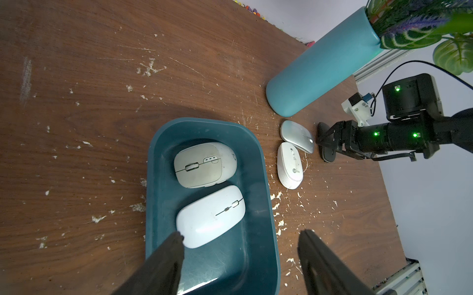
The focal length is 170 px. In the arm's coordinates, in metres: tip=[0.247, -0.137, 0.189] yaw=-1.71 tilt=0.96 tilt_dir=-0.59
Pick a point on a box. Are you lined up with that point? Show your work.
Box: pixel (256, 255)
Going straight down, the gripper lands at: (175, 224)
Offset right in the image: about 0.124 m
Offset up in the image: about -0.045 m
Image right, in the arm's axes = (cos(yaw), sin(yaw)) = (cos(-1.71), sin(-1.71)) = (-0.139, -0.990)
Image up, in the arm's axes = (-sin(yaw), cos(yaw)) = (0.990, -0.139)
Move = offset right * image right + offset up * image up = 0.124 * (-0.139, -0.990) + (-0.045) * (0.990, -0.139) = (-0.062, -0.117) m
New position = tip + move = (0.247, -0.137) + (-0.062, -0.117) = (0.185, -0.254) m
Length of the move = sqrt((-0.062)^2 + (-0.117)^2) = 0.132 m
Lined up (within 0.02 m)? 0.132 >= 0.02, so no
